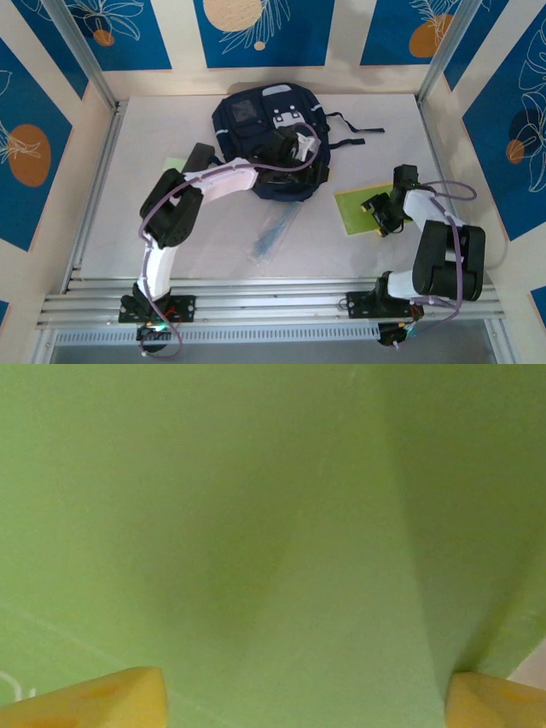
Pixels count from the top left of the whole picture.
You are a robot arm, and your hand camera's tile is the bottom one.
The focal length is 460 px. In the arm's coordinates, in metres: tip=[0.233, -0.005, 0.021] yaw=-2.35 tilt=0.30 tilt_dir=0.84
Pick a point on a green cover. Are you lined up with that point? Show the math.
Green cover: pixel (282, 457)
Spot straight below the gripper: (318, 666)
Gap right in the picture ≈ -0.007 m
Gap up in the picture ≈ 0.046 m
Picture right, in the arm's axes = (cos(yaw), sin(yaw)) = (cos(-2.35), sin(-2.35)) = (-0.703, -0.711)
Picture up, in the arm's axes = (-sin(yaw), cos(yaw)) = (0.711, -0.703)
Move = gap right × picture right + gap up × picture up = -0.007 × (-0.703, -0.711) + 0.046 × (0.711, -0.703) = (0.038, -0.027) m
Goal = tip + move = (0.233, -0.005) + (0.038, -0.027) = (0.271, -0.032) m
Distance to move = √(0.038² + (-0.027)²) = 0.047 m
Lined up (within 0.02 m)? 0.047 ≥ 0.02, so no
